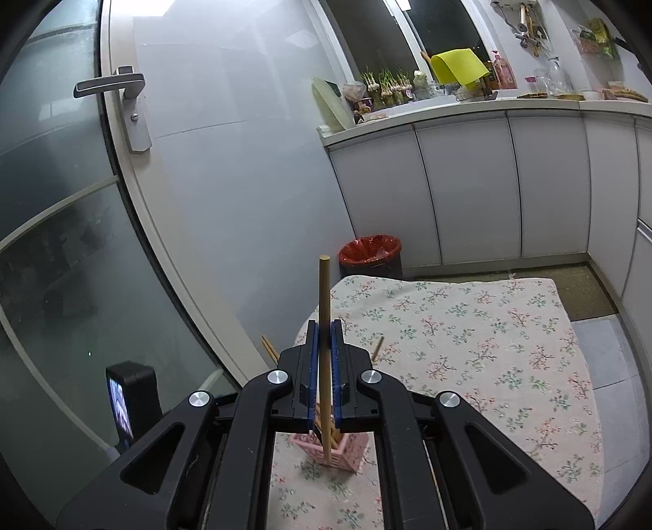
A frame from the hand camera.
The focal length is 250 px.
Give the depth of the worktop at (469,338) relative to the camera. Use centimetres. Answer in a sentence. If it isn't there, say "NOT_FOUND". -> That's 42.0 centimeters.
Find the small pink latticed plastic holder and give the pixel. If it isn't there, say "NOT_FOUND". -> (349,453)
